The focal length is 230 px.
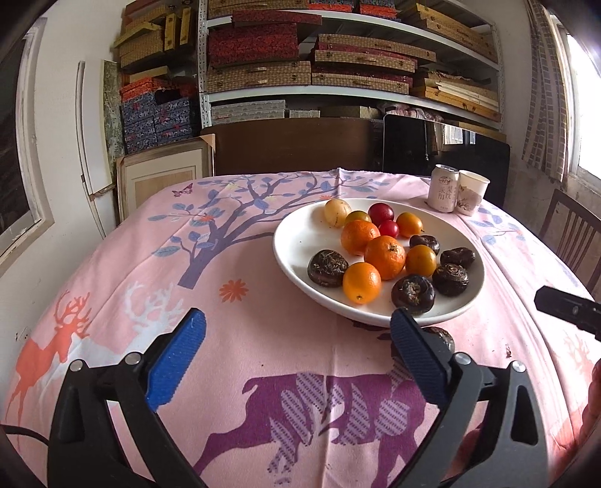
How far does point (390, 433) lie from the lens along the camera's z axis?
110 millimetres

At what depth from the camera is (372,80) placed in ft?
3.018

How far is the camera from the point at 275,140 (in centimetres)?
107.6

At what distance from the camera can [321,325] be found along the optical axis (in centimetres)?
19.8

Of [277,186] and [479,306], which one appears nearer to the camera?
[479,306]

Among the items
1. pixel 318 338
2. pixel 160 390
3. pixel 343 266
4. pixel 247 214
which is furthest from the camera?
pixel 247 214

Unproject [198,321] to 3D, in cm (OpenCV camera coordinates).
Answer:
(-4.9, 3.7, 10.3)

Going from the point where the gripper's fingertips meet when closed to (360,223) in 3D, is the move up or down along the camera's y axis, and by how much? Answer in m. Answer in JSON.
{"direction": "up", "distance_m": 0.062}

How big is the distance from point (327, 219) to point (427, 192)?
33.5cm

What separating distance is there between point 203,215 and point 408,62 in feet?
4.109

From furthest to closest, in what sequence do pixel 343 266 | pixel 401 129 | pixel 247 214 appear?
1. pixel 401 129
2. pixel 247 214
3. pixel 343 266

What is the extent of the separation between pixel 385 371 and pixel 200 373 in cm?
14.8

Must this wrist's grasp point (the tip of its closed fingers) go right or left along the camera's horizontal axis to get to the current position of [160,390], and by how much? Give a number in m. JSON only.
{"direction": "left", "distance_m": 0.049}

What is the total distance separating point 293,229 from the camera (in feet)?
0.980

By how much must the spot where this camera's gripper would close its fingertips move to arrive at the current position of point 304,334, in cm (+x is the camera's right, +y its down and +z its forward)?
(0.6, 4.1, 6.0)

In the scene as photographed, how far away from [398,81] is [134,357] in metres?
1.426

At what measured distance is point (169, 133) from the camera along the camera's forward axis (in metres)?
1.082

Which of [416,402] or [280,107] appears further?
[280,107]

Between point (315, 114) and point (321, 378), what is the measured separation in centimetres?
122.2

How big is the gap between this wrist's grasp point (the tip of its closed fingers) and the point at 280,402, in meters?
0.077

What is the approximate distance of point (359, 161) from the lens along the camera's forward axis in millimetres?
1116

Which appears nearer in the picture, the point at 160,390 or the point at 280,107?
the point at 160,390

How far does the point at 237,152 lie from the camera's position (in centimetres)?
109.2

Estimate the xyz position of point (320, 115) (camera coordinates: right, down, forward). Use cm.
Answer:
(13.6, -76.4, 118.0)

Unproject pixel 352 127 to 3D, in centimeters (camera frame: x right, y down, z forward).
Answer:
(27.8, -60.8, 104.2)

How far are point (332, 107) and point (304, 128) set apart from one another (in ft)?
0.904

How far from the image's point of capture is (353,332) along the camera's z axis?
18.9cm
